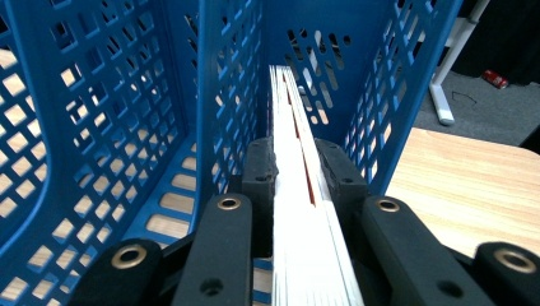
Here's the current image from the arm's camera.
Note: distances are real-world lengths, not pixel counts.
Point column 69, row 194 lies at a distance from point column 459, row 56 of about 194.9 centimetres.
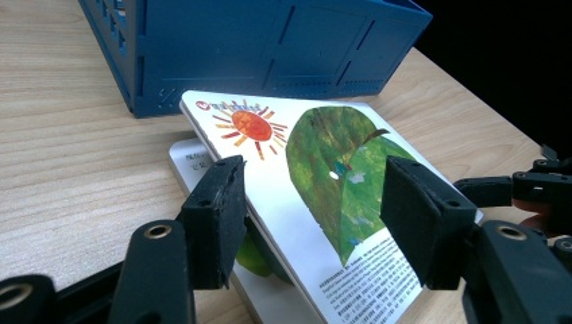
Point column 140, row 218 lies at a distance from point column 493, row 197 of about 24.1 centimetres.
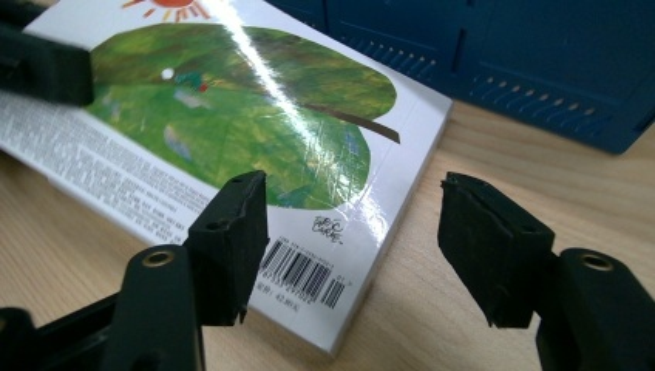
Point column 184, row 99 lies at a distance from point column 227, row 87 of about 2.0 centimetres.
